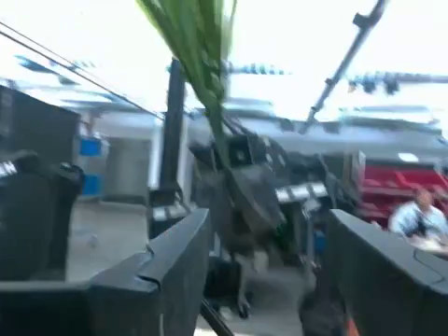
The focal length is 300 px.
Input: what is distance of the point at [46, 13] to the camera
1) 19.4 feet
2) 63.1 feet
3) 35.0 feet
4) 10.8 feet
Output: 4
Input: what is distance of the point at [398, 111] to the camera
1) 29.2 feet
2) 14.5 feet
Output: 2
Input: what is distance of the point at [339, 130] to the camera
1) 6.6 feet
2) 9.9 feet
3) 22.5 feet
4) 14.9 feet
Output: 4
